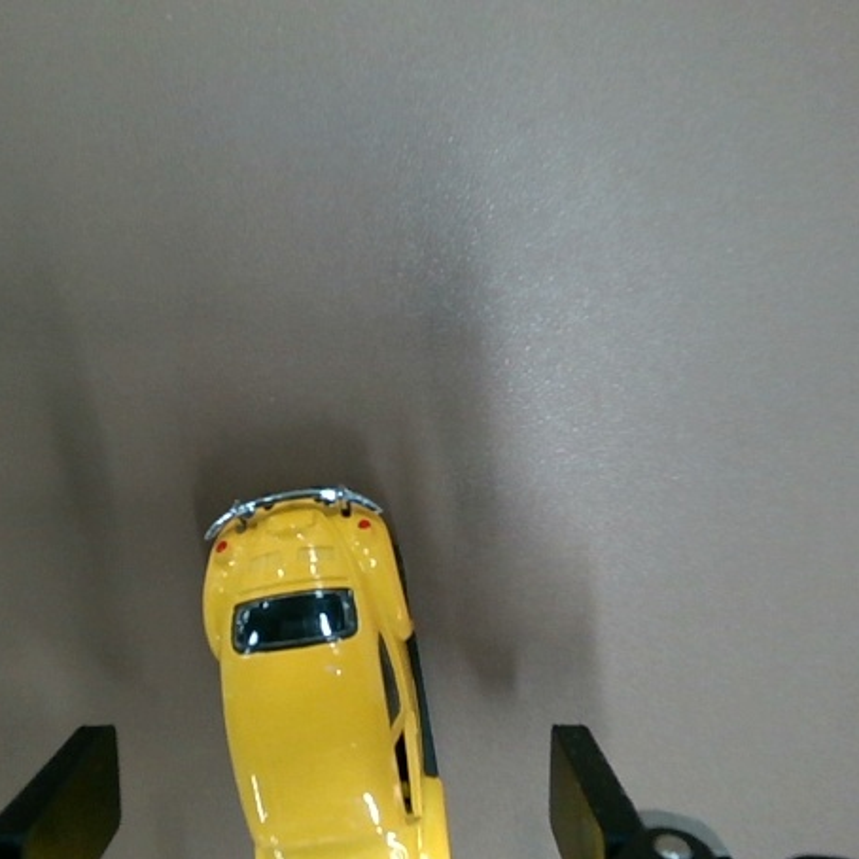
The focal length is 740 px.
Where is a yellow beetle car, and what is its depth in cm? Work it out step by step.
Pixel: (307, 615)
Endpoints: (226, 726), (421, 687)
Size in the image = sqrt((421 - 226)^2 + (726 - 687)^2) = 199 px
Real size ≈ 4.2 cm
Depth = focal length * real size / size in the image = 740 * 4.2 / 199 = 15.6 cm
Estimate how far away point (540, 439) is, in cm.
16.7
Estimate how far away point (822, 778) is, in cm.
18.0
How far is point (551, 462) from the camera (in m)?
0.17
